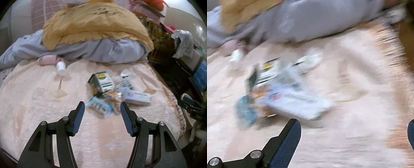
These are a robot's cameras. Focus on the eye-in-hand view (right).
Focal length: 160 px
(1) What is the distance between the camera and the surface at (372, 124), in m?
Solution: roughly 0.205 meters
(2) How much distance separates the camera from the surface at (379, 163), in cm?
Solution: roughly 16.1 centimeters
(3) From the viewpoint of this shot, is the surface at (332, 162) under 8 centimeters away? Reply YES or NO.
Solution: NO
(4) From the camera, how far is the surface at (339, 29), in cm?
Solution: roughly 37.9 centimeters
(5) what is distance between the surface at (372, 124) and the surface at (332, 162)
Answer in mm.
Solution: roughly 76 millimeters
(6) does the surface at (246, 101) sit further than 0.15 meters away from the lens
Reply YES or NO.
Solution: YES
